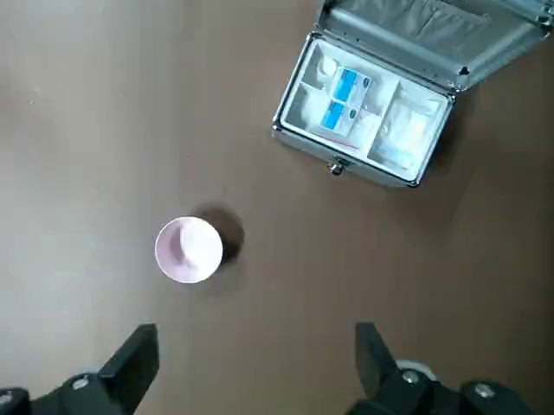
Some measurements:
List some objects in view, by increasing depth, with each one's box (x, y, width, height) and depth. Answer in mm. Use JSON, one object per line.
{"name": "silver metal case", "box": [272, 0, 282, 187], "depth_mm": 482}
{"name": "clear plastic bag", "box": [377, 90, 63, 79], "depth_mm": 536}
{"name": "pink cup", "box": [155, 217, 68, 67], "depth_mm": 635}

